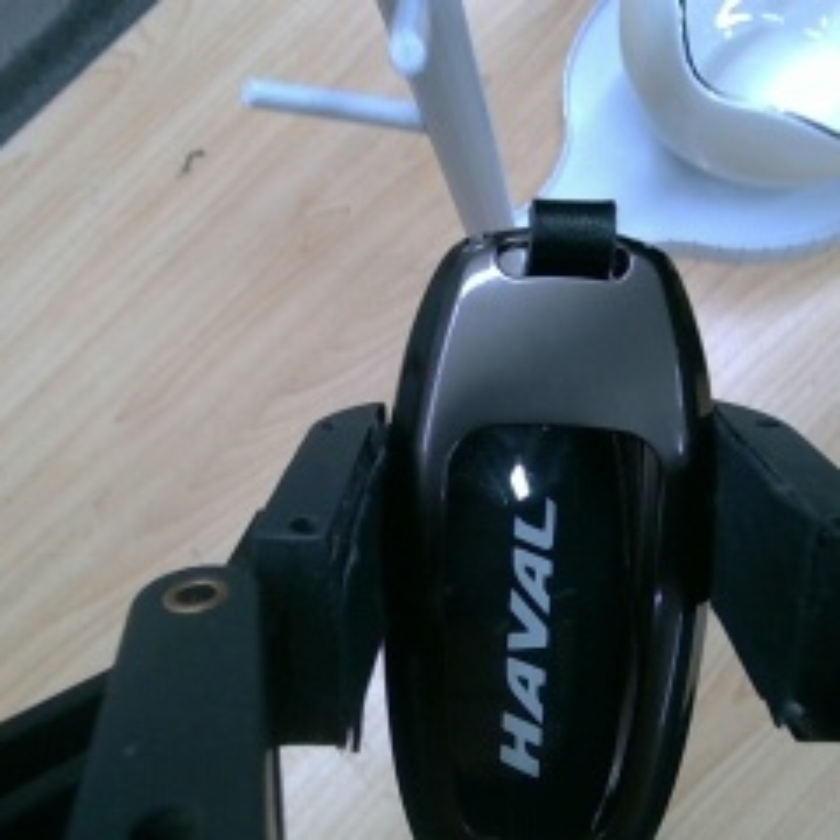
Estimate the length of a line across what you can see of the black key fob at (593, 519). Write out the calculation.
Physical size ~ 4.0 cm
Endpoints: (386, 519), (708, 519)
Apparent size = 708 - 386 = 322 px
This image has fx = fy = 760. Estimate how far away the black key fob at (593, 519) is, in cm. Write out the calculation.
Depth = focal length * physical size / apparent size = 760 * 4.0 / 322 = 9.4 cm
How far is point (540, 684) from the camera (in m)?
0.095
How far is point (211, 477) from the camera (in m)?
0.359
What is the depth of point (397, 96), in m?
0.391
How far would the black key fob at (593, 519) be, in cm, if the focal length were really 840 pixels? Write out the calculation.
Depth = focal length * physical size / apparent size = 840 * 4.0 / 322 = 10.4 cm
